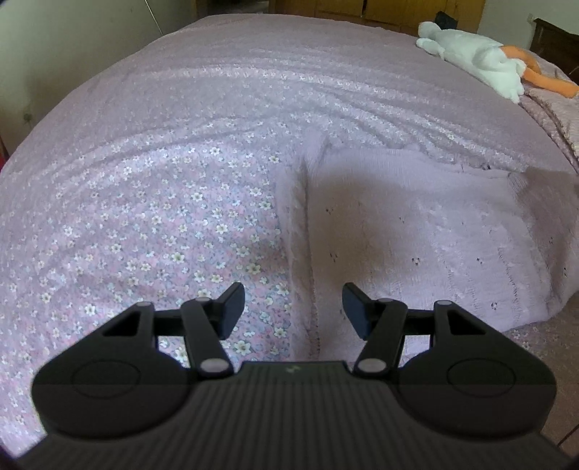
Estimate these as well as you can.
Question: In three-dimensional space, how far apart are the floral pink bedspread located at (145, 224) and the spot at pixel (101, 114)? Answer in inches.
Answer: 12.6

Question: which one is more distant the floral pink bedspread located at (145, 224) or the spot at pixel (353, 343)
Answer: floral pink bedspread located at (145, 224)

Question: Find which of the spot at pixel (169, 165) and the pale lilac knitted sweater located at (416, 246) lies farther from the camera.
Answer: spot at pixel (169, 165)

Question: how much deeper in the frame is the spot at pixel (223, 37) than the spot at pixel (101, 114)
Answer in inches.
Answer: 12.1

